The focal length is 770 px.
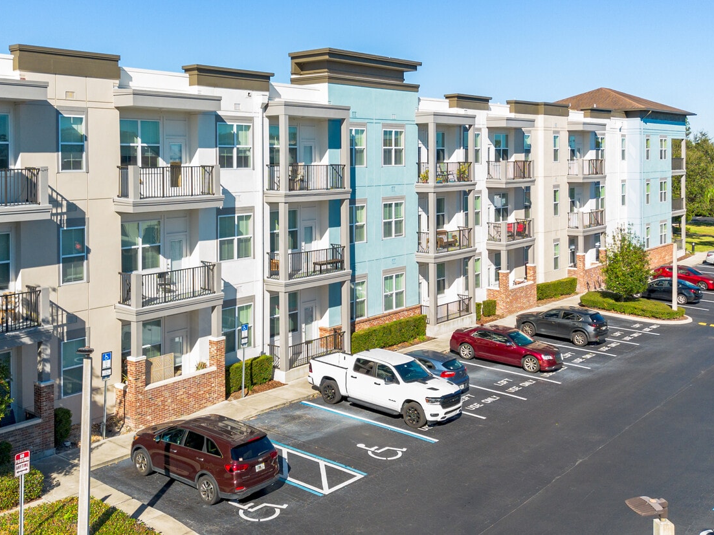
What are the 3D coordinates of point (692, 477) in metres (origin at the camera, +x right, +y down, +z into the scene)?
(8.51, 5.31, 19.38)

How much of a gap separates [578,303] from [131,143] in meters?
27.5

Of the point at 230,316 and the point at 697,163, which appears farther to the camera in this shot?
the point at 697,163

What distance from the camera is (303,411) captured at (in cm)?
2454

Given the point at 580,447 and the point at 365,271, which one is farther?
the point at 365,271

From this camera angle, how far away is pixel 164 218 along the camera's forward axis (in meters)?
24.5

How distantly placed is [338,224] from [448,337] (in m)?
8.08

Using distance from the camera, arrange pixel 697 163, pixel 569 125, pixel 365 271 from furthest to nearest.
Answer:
pixel 697 163, pixel 569 125, pixel 365 271

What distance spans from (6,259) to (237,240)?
26.3 feet

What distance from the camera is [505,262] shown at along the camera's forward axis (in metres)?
39.0

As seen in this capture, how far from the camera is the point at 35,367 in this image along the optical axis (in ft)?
67.9

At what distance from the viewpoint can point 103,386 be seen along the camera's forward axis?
22438mm

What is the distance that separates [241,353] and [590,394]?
12.2 metres

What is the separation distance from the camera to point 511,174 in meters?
40.0

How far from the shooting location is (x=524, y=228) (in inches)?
1600

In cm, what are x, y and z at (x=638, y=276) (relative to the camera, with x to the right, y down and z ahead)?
(1447, 47, 3935)

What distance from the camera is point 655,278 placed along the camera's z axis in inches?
1803

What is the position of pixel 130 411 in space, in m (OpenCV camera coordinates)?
(-6.61, 4.19, 22.42)

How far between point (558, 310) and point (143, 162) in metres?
19.7

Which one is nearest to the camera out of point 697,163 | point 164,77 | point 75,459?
point 75,459

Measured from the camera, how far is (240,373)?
2598 centimetres

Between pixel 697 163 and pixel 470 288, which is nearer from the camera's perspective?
pixel 470 288

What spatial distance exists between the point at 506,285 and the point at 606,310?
19.4ft
